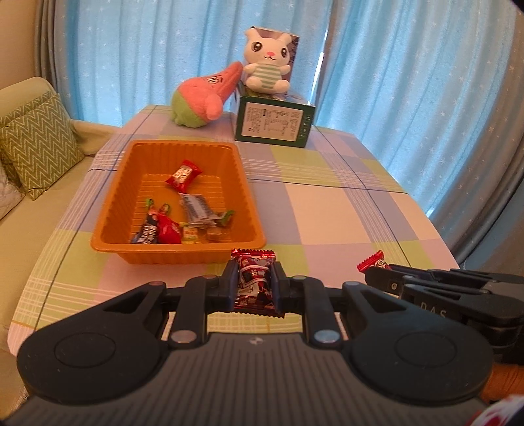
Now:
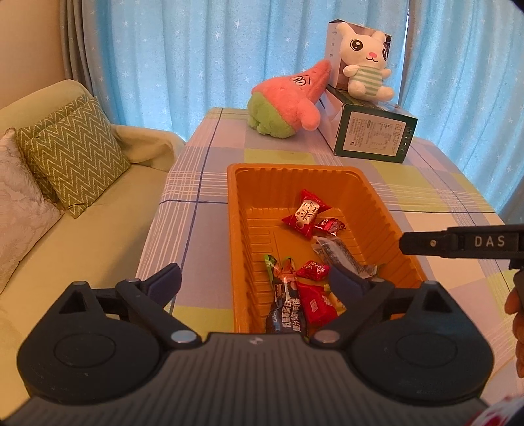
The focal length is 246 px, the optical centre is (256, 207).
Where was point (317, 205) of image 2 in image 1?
[190, 169]
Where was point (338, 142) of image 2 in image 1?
[237, 128]
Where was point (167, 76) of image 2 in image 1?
[120, 77]
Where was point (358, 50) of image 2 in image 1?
[257, 50]
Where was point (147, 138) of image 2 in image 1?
[99, 132]
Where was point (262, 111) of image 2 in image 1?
[178, 105]
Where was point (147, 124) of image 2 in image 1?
[101, 120]
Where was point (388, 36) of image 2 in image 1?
[296, 37]
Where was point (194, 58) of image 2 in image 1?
[142, 62]
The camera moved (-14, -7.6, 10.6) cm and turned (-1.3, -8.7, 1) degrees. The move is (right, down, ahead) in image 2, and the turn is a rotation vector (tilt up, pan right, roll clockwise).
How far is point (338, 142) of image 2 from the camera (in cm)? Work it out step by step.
Same point in image 1: (237, 128)
Lens distortion: too large to triangulate
Estimated depth ≈ 50.9 cm
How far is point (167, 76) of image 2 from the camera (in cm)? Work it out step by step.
Same point in image 1: (120, 77)
Lens distortion: too large to triangulate
Estimated depth ≈ 91.0 cm
